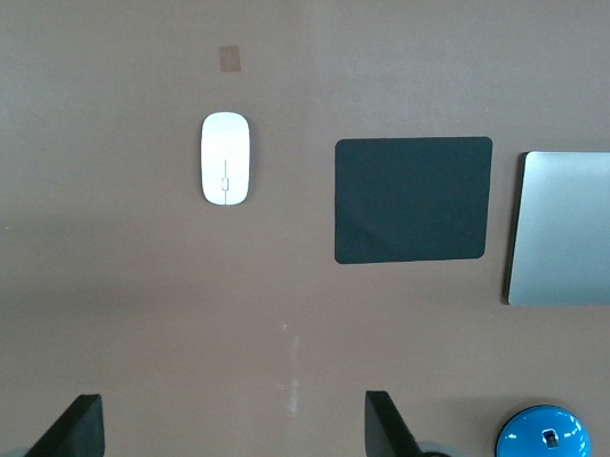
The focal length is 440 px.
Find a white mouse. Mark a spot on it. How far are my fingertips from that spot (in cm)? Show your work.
Where the fingertips would meet: pixel (236, 400), depth ≈ 16.4 cm
White mouse: pixel (226, 131), depth ≈ 54.3 cm
Ahead = object depth - fingertip depth = 54.3 - 16.4 = 37.9 cm
Right of the fingertips ≈ -3.5 cm
Down from the fingertips ≈ -18.7 cm
Total distance = √(ahead² + right² + down²) = √(37.9² + (-3.5)² + (-18.7)²) = 42.4 cm
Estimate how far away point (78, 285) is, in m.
0.579
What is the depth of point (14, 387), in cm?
60.3
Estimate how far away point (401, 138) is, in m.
0.566
